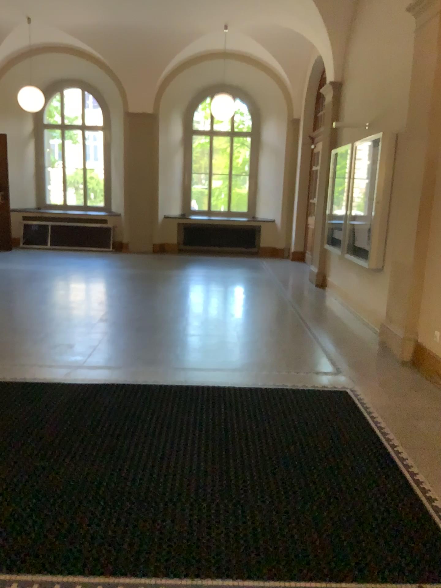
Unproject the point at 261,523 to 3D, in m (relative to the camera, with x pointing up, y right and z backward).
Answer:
(-1.08, 0.19, -2.26)

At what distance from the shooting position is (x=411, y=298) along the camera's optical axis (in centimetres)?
443

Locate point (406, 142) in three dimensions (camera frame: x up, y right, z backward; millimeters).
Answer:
(1368, 1762, -4656)

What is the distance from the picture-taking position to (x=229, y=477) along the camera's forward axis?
103 inches

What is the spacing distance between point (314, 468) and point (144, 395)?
1.43 meters

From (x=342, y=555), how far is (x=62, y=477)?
4.68ft

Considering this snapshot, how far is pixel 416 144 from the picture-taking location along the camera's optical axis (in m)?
4.44

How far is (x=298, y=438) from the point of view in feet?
10.1

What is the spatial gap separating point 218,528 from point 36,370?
7.91 feet

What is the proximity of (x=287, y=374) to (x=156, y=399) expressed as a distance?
1.18 meters

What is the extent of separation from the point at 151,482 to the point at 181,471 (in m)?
0.19

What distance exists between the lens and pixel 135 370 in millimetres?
4148

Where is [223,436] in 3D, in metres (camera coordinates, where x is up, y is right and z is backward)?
(-0.92, 0.02, -3.06)

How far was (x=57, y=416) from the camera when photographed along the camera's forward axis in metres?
3.27

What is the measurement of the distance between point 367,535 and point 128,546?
106 centimetres

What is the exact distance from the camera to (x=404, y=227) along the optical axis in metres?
4.62

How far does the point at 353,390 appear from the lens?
12.7 feet

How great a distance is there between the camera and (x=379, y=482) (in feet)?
8.65
